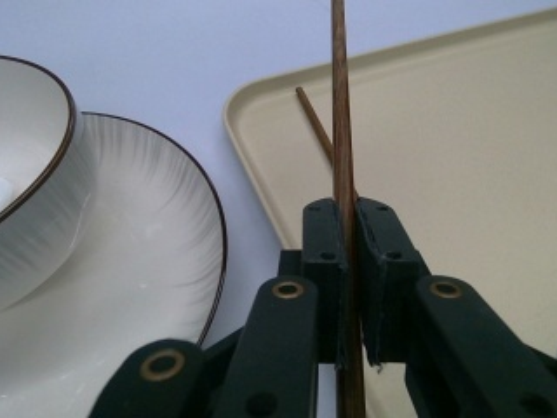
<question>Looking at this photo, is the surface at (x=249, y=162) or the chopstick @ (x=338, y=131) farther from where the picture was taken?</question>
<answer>surface at (x=249, y=162)</answer>
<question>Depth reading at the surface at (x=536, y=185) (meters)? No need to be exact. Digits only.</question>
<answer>0.21</answer>
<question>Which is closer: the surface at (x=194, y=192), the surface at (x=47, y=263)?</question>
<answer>surface at (x=47, y=263)</answer>
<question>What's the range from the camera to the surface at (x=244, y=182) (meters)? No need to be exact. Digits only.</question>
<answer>0.22</answer>
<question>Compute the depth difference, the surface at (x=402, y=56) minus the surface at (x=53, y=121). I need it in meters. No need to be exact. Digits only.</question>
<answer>0.11</answer>
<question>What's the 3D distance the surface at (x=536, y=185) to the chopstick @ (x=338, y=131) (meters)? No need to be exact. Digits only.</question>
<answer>0.16</answer>
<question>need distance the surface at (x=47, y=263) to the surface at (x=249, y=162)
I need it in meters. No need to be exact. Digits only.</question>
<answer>0.11</answer>
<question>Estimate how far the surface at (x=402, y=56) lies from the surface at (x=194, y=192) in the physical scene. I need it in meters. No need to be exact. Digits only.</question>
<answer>0.19</answer>
